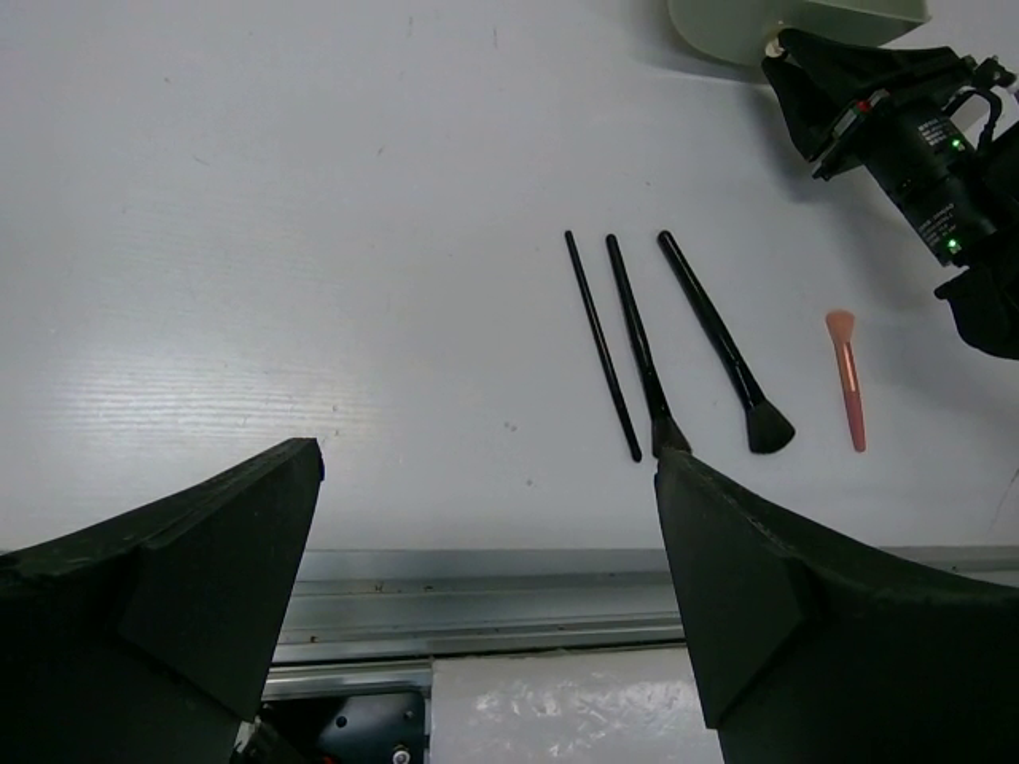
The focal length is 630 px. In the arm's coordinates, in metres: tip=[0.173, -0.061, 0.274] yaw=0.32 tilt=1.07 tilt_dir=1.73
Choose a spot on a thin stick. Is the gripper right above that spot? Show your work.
Thin stick: pixel (570, 245)
Spot straight below the gripper: (382, 479)
Offset right in the picture ≈ 0.128 m
Offset up in the picture ≈ 0.171 m
Picture right, in the arm's axes = (cos(yaw), sin(yaw)) = (cos(0.32), sin(0.32)) = (0.949, 0.315)
Picture up, in the arm's axes = (-sin(yaw), cos(yaw)) = (-0.315, 0.949)
Move = offset right * picture right + offset up * picture up = 0.128 * (0.949, 0.315) + 0.171 * (-0.315, 0.949) = (0.068, 0.203) m
New position = tip + move = (0.173, -0.061) + (0.068, 0.203) = (0.241, 0.142) m
Distance to move = sqrt(0.068^2 + 0.203^2) = 0.214 m
Lined up (within 0.02 m)? 0.214 >= 0.02, so no
